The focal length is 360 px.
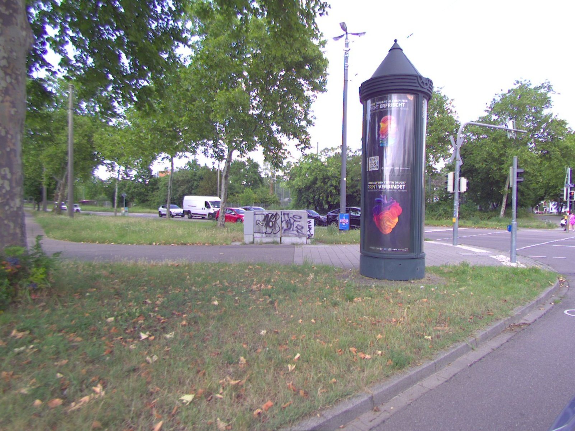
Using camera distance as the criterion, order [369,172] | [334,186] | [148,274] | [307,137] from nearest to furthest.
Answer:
[148,274]
[369,172]
[307,137]
[334,186]

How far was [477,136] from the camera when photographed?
137 feet

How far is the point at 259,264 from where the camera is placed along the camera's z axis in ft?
31.9

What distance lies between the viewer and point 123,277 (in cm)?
728

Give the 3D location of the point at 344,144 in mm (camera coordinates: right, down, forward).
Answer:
(3128, -3780, 19536)

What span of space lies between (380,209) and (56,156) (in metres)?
38.0

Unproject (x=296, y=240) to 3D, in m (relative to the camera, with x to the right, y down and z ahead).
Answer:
(0.42, 1.03, 15.62)

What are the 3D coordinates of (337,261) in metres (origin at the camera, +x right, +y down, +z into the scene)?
(1.55, 1.37, 11.00)

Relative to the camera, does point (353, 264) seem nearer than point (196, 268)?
No

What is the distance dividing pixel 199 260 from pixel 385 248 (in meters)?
5.61

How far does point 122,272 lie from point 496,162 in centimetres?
3906

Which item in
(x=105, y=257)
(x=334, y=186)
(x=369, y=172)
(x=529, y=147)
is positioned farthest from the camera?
(x=334, y=186)

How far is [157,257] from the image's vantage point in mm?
11213

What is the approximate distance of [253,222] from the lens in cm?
1536

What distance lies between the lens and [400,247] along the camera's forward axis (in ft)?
25.3

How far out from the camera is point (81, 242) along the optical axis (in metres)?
15.1

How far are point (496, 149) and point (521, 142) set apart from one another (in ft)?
8.53

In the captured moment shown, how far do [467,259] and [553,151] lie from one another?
1273 inches

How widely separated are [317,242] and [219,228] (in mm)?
7483

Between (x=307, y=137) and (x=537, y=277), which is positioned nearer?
(x=537, y=277)

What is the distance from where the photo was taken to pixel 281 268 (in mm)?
8759

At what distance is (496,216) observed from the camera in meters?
36.9
